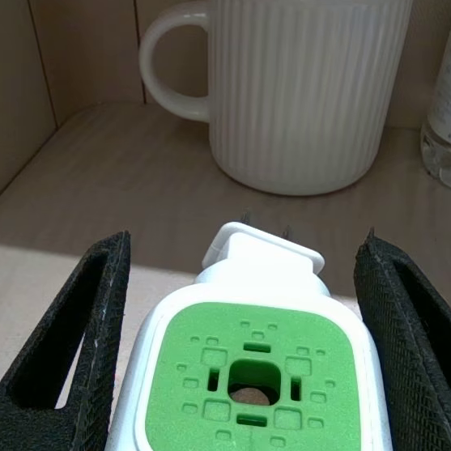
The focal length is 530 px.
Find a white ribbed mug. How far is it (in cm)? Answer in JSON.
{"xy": [293, 78], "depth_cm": 21.8}
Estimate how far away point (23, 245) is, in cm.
24.0
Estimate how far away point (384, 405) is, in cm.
8.8
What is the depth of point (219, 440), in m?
0.082
